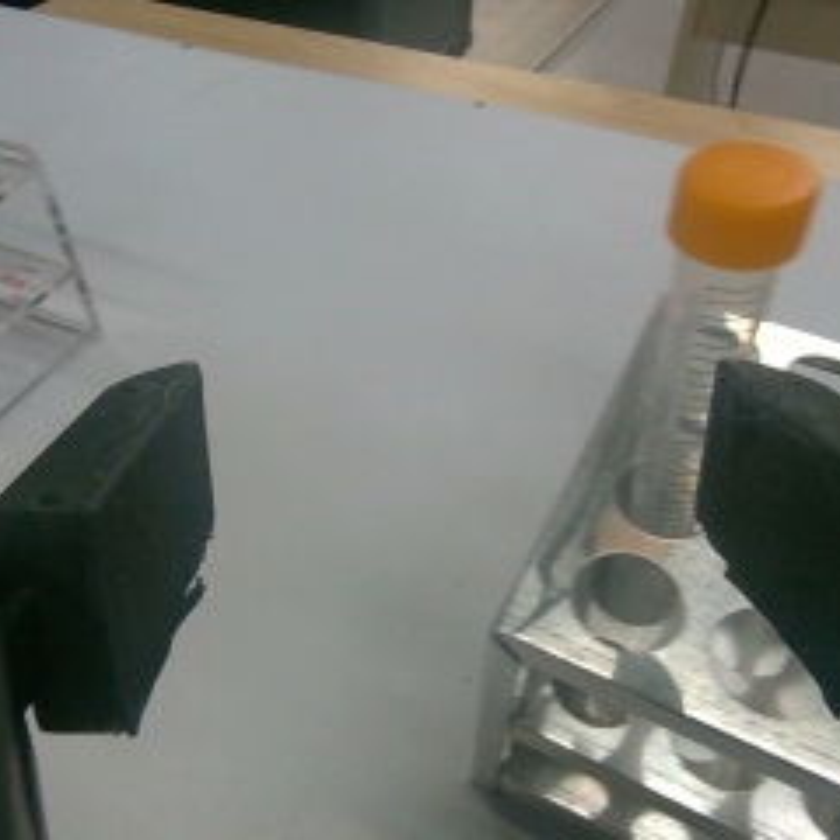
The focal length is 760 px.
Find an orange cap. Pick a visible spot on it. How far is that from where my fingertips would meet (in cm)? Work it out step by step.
Where the fingertips would meet: pixel (462, 464), depth: about 11.2 cm
Orange cap: pixel (750, 183), depth: about 11.3 cm
Ahead = object depth - fingertip depth = 11.3 - 11.2 = 0.1 cm
Right of the fingertips: about 4.3 cm
Down from the fingertips: about -4.2 cm
Distance = sqrt(ahead^2 + right^2 + down^2) = sqrt(0.1^2 + 4.3^2 + (-4.2)^2) = 6.0 cm
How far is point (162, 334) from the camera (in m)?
0.287
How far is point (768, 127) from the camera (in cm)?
44.0
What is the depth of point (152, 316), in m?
0.294
